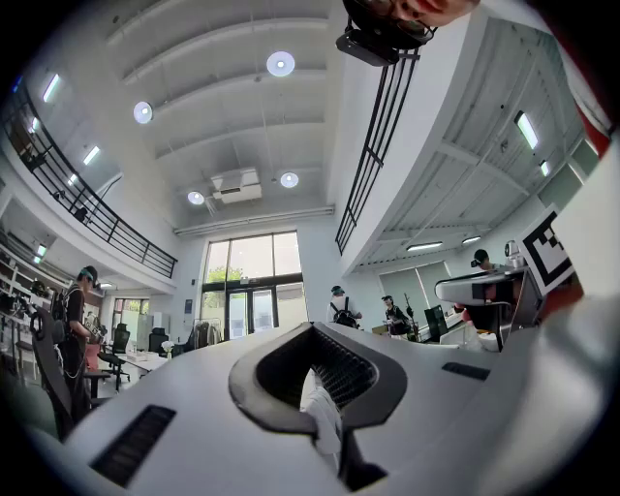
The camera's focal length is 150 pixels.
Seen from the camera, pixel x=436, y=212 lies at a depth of 8.1 feet.
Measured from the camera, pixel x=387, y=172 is 6.0 feet away.
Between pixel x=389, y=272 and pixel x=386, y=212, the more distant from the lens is pixel x=389, y=272.
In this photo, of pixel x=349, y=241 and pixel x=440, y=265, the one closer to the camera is pixel x=349, y=241.
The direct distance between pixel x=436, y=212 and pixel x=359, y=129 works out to 7.5 feet.
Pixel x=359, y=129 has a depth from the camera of 7.3 feet.
